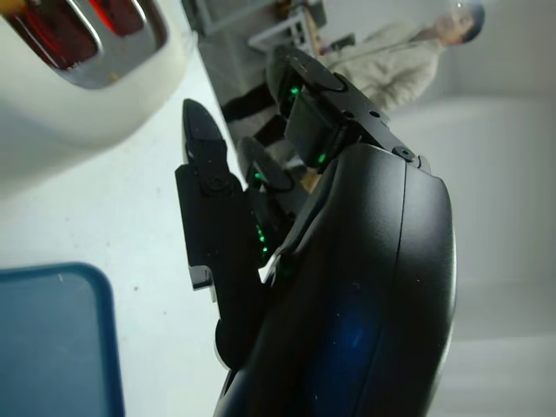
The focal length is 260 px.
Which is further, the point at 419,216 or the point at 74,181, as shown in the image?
the point at 74,181

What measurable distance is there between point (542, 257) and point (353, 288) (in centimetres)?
416.0

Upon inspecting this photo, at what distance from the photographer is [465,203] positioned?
3042 mm

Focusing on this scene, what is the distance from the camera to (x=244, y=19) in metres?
2.51

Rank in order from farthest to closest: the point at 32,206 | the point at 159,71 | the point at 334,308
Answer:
the point at 32,206 > the point at 159,71 > the point at 334,308

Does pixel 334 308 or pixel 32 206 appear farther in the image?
pixel 32 206

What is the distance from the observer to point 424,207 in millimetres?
71

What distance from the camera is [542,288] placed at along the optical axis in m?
2.91

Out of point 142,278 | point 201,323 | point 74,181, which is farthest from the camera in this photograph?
point 201,323

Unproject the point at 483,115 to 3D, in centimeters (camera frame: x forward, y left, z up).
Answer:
(289.8, -241.2, 99.8)

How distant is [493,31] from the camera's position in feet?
8.90

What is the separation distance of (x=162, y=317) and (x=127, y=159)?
0.18m

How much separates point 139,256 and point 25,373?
128 mm

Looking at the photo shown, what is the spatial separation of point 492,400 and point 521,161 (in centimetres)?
276.9

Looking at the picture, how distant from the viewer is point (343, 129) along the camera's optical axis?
3.58 inches

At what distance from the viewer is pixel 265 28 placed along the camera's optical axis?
8.277 feet

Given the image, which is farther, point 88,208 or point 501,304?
point 501,304

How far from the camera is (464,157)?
3002 millimetres

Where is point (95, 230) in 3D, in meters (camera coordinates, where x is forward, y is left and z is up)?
(0.243, 0.162, -0.025)

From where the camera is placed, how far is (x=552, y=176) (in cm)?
268.1

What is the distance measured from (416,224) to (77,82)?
0.11m

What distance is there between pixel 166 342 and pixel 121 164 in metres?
0.20

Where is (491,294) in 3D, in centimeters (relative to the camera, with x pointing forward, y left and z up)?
(310.5, -268.5, -109.0)
